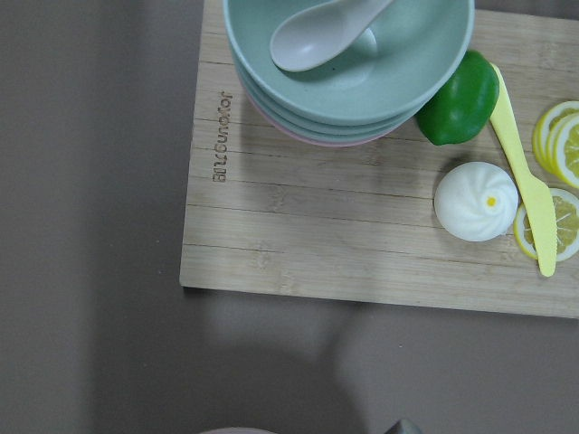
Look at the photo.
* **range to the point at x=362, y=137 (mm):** 252
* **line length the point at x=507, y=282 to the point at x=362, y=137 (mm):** 184
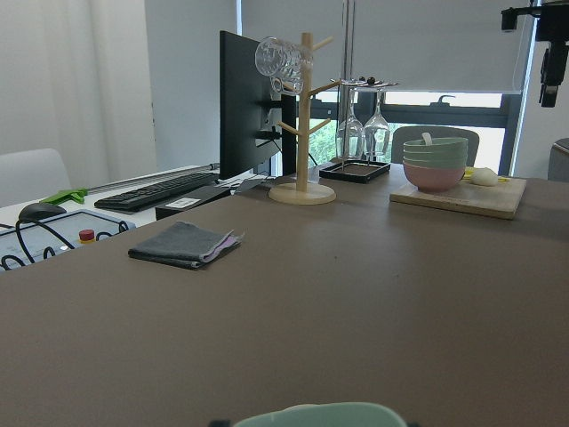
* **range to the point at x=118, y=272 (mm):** 539
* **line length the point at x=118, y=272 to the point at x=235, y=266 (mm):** 151
